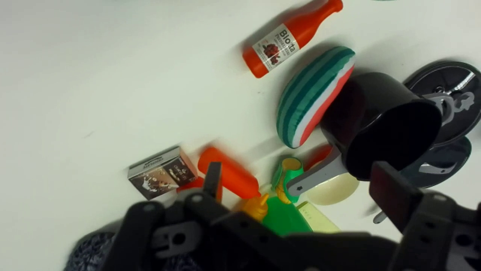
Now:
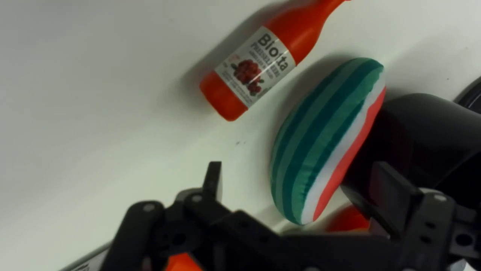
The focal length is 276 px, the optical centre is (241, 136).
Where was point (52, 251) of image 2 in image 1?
[141, 146]
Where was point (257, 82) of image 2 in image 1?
[276, 57]
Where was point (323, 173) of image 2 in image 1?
[308, 114]
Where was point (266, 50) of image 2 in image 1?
[284, 39]
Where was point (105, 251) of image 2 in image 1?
[172, 150]
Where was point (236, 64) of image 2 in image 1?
[266, 46]
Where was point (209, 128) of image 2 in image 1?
[243, 81]
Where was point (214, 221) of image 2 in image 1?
on the gripper
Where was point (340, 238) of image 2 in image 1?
on the gripper
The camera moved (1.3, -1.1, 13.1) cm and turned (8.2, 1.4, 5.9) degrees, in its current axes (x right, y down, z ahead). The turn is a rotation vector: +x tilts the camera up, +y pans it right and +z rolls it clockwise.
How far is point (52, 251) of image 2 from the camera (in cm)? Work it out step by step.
Same point in image 1: (141, 146)
Lens distortion: small
Corrected for the turn = (141, 146) rotated by (-8.2, -1.4, -5.9) degrees = (135, 197)
Disparity in x = 135 - 52 = 83 px
Pixels from centre = 135 - 241 = -106 px
Depth = (focal length · move right - pixels from centre · move ahead) / disparity = (276 · 1.3 - (-106) · 13.1) / 83 = (358.8 - (-1388.6)) / 83 = 1747.4 / 83 = 21.1 cm
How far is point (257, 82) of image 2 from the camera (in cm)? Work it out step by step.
Same point in image 1: (276, 57)
Lens distortion: small
Corrected for the turn = (276, 57) rotated by (-8.2, -1.4, -5.9) degrees = (262, 96)
Disparity in y = 96 - 82 = 14 px
Pixels from centre = 96 - 136 = -40 px
Depth = (focal length · move down - pixels from centre · move ahead) / disparity = (276 · (-1.1) - (-40) · 13.1) / 14 = (-303.6 - (-524)) / 14 = 220.4 / 14 = 15.7 cm
